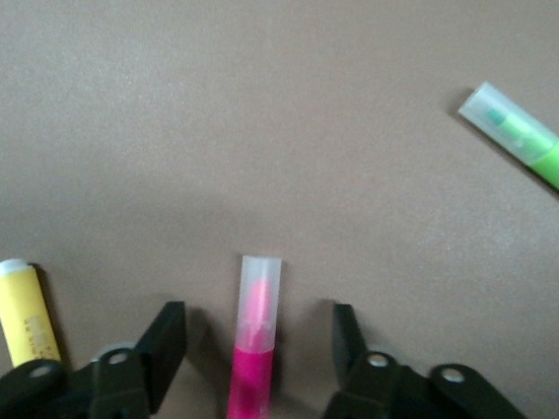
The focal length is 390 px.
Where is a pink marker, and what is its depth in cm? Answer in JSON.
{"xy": [259, 350], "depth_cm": 14.7}
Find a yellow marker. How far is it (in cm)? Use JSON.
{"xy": [24, 325], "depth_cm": 15.1}
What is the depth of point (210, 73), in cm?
17.1
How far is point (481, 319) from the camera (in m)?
0.155
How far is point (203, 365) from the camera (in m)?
0.159
